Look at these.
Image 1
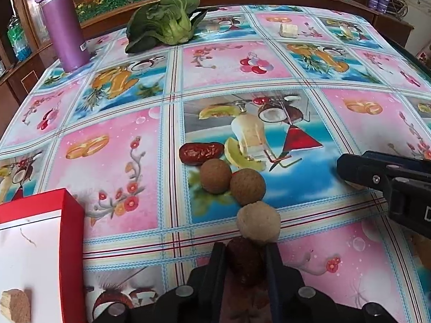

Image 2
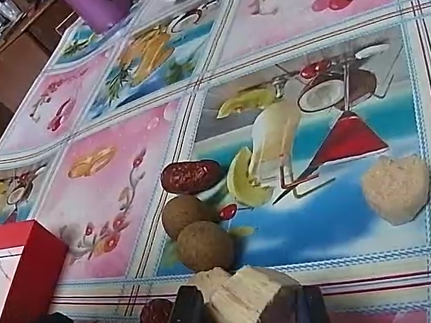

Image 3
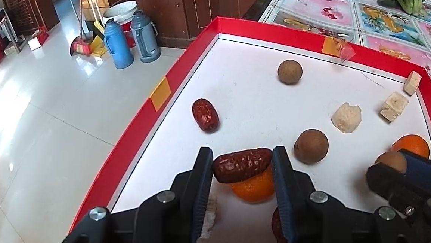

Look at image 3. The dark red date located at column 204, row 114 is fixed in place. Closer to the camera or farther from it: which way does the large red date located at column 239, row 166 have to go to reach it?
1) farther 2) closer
1) farther

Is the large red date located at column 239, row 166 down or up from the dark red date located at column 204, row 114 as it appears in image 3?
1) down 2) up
1) down

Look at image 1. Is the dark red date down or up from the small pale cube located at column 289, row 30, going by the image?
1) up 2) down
2) down

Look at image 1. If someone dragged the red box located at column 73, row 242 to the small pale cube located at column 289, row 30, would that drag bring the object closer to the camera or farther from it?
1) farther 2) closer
1) farther

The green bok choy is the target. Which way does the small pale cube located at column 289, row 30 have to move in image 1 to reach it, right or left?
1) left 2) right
1) left

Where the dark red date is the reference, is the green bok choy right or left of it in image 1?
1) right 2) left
2) left

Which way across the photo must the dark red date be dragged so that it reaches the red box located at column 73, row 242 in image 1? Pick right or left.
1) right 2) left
2) left

